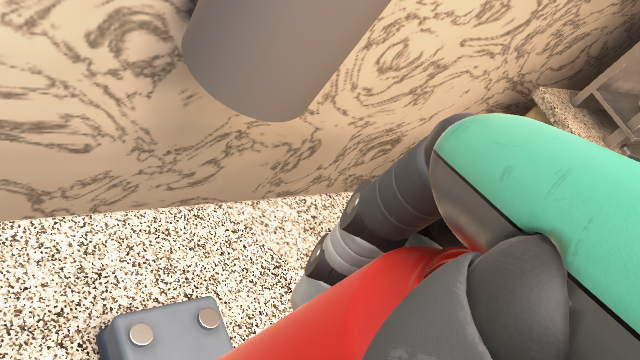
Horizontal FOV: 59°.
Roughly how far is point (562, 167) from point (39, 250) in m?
0.770

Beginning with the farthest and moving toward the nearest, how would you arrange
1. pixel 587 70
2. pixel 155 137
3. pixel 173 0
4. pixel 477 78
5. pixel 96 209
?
pixel 587 70 > pixel 477 78 > pixel 96 209 > pixel 155 137 > pixel 173 0

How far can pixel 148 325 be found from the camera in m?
0.672

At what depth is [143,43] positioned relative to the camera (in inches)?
47.27

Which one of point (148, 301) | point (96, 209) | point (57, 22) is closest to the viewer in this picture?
point (148, 301)

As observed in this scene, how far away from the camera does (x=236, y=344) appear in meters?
0.814

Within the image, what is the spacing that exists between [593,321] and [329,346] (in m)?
0.088

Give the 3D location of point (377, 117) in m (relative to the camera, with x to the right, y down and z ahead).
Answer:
(0.192, -0.208, 1.903)

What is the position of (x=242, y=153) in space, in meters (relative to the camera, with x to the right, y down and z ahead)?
(-0.235, -0.080, 1.733)

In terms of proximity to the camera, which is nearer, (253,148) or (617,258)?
(617,258)

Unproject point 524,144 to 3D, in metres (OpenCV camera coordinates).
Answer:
(0.043, -0.007, 0.119)

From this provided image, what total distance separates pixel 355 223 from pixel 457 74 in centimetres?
178.0

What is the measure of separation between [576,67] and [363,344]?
2.376 m

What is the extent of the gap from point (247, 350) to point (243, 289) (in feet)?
2.252

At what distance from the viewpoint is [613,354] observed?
7.6 centimetres

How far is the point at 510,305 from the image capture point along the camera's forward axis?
9.0 centimetres

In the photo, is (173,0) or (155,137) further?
(155,137)

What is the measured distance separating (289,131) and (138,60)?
1.965 feet

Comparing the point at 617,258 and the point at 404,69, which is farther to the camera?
the point at 404,69

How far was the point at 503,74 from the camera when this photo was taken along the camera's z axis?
203.0 cm

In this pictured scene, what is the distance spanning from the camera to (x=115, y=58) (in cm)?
120.3

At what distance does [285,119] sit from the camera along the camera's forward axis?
3.836ft

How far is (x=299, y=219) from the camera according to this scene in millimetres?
1029
